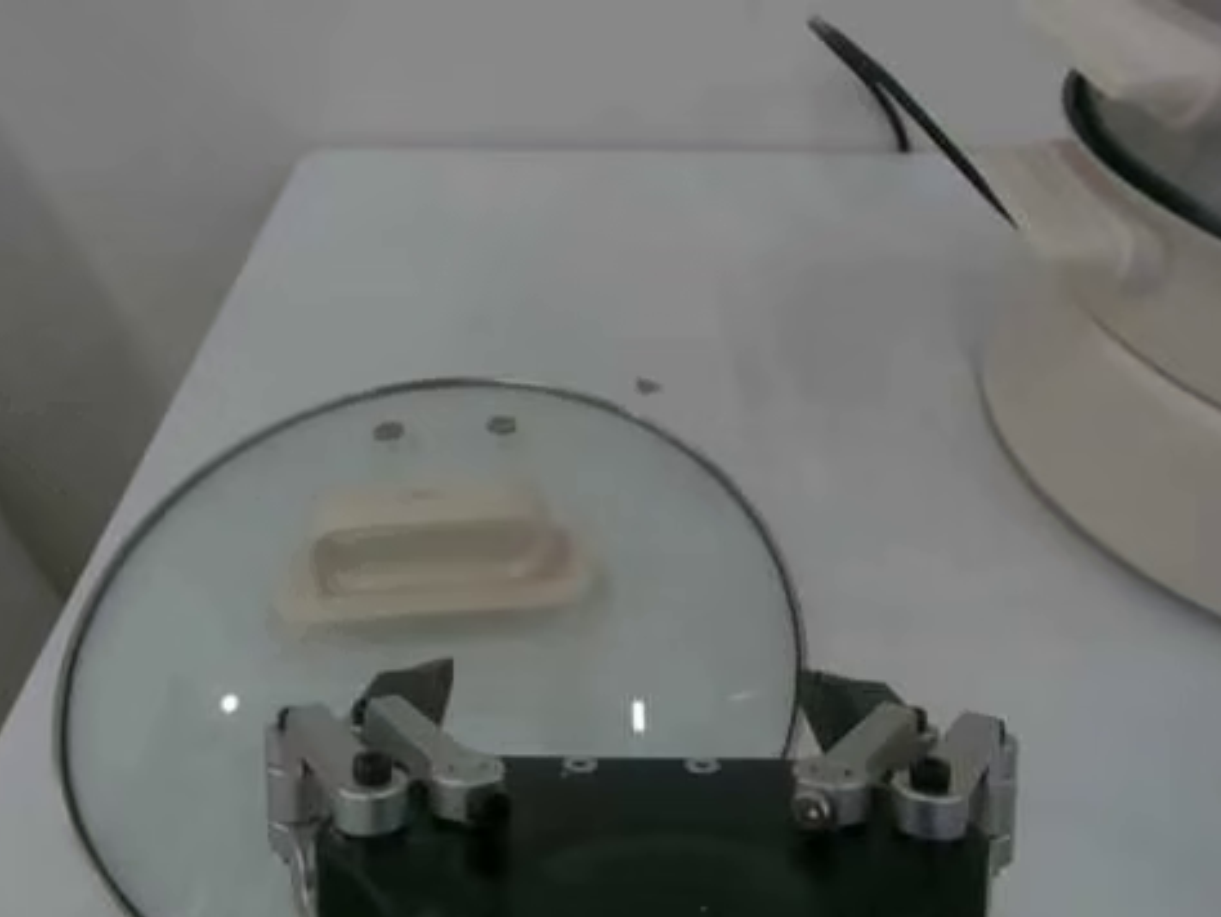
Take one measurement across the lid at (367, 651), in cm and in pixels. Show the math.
Real size ~ 28.5 cm
Edges: (62, 772), (745, 503)
Size in the image = sqrt((745 - 62)**2 + (772 - 503)**2) = 734 px
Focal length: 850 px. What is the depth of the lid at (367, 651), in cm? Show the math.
Distance from the camera = focal length * real size / size in the image = 850 * 28.5 / 734 = 33.0 cm
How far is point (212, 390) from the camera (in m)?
0.44
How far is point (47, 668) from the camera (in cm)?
32.2
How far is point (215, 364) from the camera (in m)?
0.45
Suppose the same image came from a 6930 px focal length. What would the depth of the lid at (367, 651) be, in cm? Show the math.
Distance from the camera = focal length * real size / size in the image = 6930 * 28.5 / 734 = 269.1 cm
